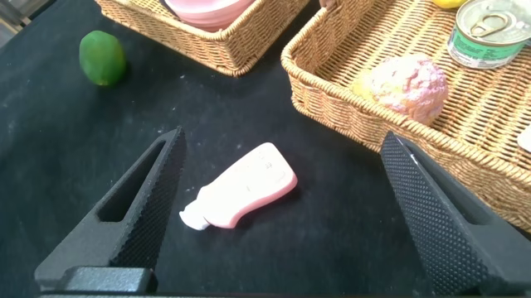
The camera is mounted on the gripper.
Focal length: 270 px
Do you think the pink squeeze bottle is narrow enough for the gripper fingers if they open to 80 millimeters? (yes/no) Yes
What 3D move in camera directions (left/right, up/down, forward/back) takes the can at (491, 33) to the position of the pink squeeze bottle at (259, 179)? Left: 212 millimeters, then down: 134 millimeters, then forward: 10 millimeters
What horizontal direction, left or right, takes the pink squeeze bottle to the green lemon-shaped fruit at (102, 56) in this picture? Left
